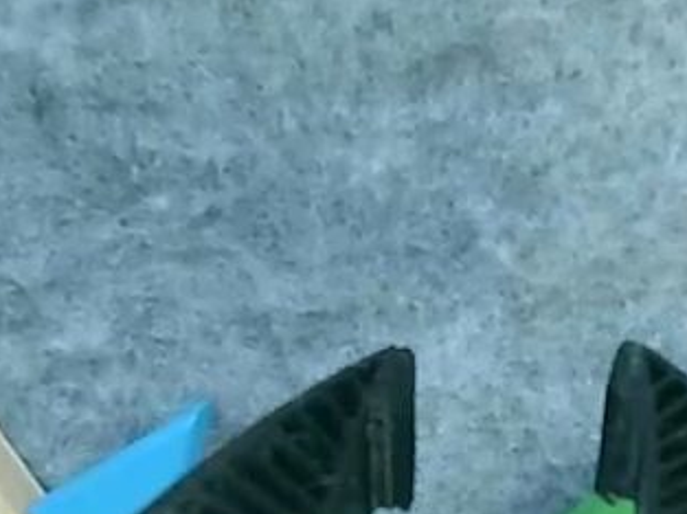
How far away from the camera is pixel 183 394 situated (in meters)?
0.164

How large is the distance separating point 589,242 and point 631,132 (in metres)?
0.017

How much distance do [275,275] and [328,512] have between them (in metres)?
0.061

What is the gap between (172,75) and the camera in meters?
0.152

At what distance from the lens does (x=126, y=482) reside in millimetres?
162

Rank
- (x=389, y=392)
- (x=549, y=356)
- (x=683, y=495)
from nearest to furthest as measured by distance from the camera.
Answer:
(x=683, y=495), (x=389, y=392), (x=549, y=356)

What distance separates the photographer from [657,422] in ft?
0.356

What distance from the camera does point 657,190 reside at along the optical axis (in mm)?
138

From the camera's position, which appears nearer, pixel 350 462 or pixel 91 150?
pixel 350 462

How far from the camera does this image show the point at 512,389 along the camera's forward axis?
0.150 m

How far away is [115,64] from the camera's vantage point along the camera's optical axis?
0.505 ft

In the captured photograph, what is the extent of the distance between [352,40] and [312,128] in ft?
0.047

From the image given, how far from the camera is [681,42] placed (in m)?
0.133

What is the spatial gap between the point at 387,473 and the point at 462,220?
45mm

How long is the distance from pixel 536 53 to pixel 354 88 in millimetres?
27

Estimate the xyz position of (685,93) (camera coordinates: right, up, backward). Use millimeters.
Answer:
(48, 23, -134)

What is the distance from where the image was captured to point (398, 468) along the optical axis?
0.118 m

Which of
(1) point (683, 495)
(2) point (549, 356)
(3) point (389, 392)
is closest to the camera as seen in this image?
(1) point (683, 495)

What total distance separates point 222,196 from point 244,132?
0.010 m

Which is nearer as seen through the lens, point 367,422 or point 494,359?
point 367,422

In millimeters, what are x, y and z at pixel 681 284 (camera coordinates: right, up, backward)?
(49, -4, -140)

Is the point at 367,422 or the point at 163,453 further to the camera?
the point at 163,453

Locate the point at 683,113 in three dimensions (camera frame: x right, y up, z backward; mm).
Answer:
(48, 20, -135)
